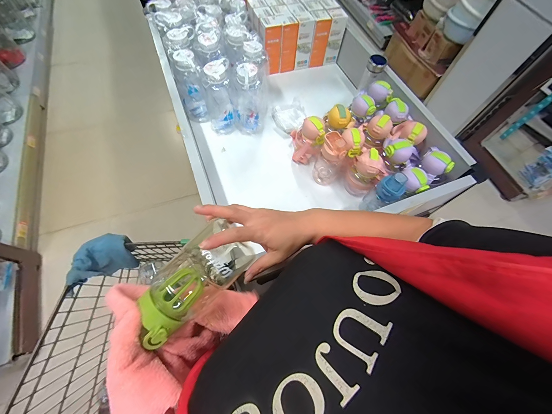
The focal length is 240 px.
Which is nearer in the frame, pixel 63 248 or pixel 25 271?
pixel 25 271

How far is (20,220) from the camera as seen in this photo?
4.644ft

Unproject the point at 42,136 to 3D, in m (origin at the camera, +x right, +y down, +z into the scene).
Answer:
(-1.722, -0.522, 1.770)

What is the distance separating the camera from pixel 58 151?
1.762m

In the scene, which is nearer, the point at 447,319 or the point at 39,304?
the point at 447,319

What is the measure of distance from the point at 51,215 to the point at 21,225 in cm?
15.2

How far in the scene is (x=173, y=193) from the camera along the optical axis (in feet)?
5.090

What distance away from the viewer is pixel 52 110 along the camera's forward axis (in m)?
1.951

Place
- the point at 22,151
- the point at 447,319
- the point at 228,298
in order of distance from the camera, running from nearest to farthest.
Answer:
the point at 447,319 < the point at 228,298 < the point at 22,151

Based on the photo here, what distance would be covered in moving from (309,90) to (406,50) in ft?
6.036

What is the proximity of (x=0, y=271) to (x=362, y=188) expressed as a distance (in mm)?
1650

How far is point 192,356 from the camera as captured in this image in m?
0.351

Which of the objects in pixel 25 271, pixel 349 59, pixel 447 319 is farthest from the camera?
pixel 25 271

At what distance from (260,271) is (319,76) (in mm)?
1084

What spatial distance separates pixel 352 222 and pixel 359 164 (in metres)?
0.440

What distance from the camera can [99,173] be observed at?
1.760m

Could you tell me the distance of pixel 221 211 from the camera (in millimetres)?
314

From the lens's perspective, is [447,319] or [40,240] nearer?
[447,319]

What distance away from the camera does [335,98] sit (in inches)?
43.16

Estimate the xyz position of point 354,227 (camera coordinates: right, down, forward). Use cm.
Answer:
(11.5, 3.1, 35.1)

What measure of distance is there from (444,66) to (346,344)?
270.2 cm

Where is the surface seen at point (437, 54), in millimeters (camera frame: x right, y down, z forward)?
(1424, -1346, 2121)

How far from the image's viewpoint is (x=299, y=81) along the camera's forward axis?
3.578 feet
